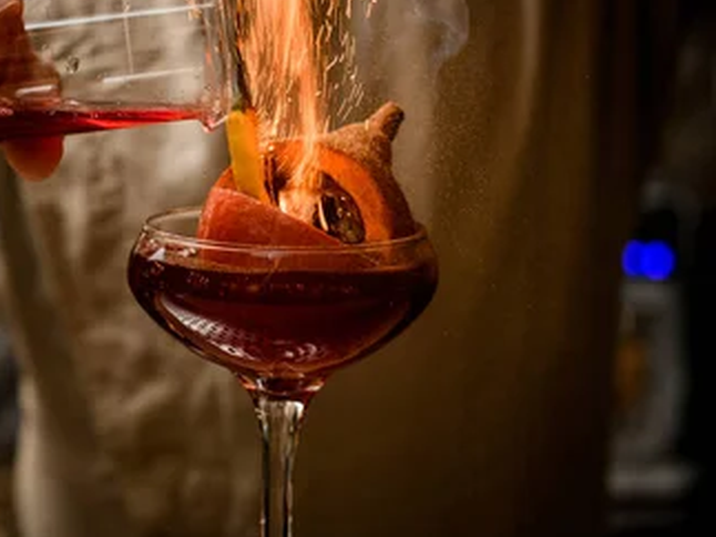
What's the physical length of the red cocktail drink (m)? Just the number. 0.089
